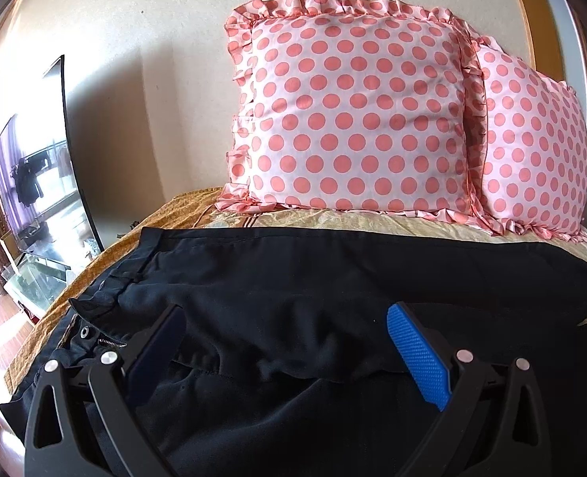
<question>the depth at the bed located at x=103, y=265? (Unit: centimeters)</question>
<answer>30.1 centimeters</answer>
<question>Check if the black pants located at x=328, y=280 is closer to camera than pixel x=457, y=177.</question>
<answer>yes</answer>
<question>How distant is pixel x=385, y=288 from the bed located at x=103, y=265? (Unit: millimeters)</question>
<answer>404 millimeters</answer>
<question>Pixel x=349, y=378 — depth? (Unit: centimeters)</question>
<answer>14.9 centimeters</answer>
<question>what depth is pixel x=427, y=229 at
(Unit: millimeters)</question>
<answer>345 millimeters</answer>
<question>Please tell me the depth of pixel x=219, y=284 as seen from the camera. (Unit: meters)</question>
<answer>0.249 meters</answer>
